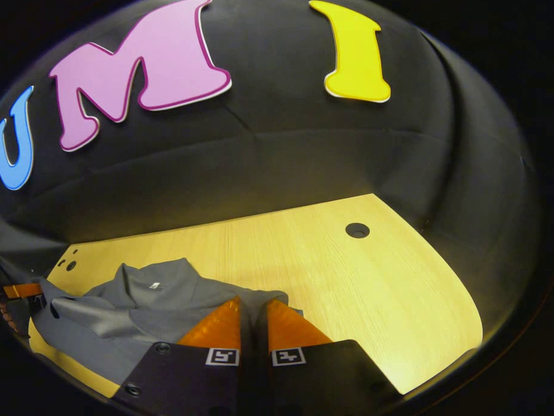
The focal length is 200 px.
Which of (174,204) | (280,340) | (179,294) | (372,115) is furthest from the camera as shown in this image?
(174,204)

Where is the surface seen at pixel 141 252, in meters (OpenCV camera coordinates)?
(-0.324, 0.122, 0.367)

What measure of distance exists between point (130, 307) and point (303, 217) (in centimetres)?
41.1

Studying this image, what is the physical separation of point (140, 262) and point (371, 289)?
46.2cm

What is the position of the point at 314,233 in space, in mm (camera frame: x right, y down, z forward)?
(77, 58, 376)

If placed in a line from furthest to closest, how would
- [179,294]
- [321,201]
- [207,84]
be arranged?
1. [321,201]
2. [179,294]
3. [207,84]

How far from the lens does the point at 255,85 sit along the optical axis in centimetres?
24.2

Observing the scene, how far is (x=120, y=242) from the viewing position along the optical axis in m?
0.401

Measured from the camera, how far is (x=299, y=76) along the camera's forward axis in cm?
24.4

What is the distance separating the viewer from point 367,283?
0.835 feet

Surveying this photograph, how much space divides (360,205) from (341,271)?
8.78 inches

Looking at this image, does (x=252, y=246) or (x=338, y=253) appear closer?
(x=338, y=253)

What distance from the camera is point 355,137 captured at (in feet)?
1.150

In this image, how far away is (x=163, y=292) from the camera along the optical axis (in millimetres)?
257

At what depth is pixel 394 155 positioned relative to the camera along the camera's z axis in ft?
1.326

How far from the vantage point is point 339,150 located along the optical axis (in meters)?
0.368

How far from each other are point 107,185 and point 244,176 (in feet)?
0.982

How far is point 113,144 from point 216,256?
317 mm

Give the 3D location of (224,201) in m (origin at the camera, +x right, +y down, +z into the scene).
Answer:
(-0.112, -0.015, 0.403)

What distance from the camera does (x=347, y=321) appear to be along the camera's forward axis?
0.670 ft

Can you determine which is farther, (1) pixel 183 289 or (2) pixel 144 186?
(2) pixel 144 186

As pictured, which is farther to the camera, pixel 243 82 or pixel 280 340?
pixel 243 82

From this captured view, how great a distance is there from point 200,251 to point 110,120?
1.125 feet
